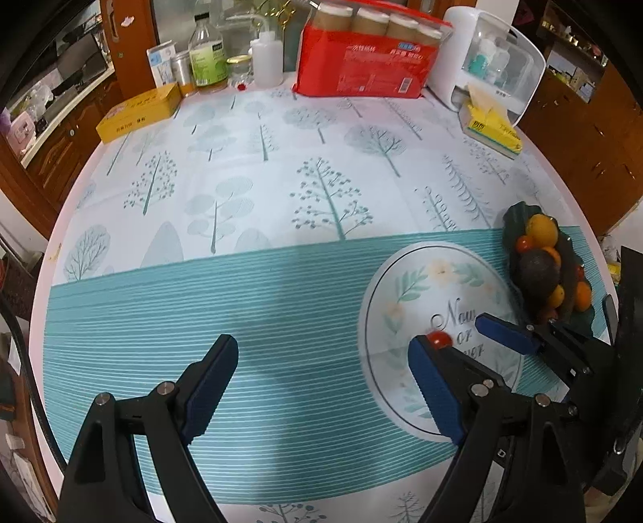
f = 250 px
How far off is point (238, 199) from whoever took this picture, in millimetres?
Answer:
around 254 mm
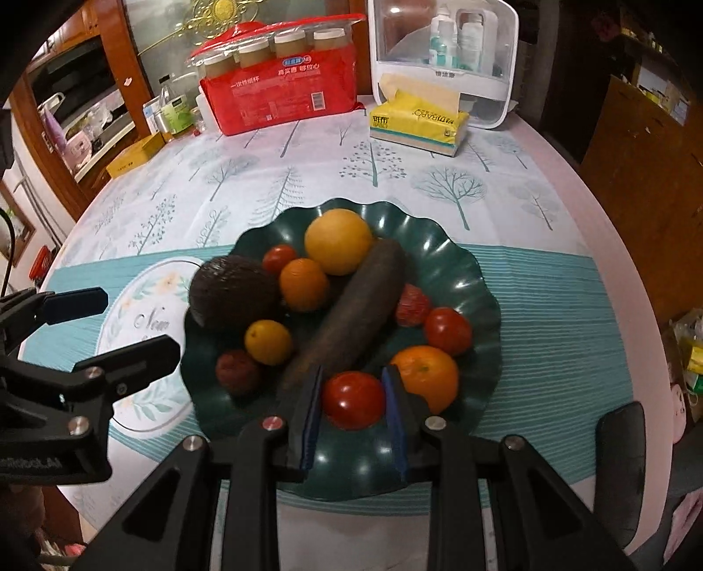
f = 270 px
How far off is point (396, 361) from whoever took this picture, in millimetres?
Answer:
around 156 mm
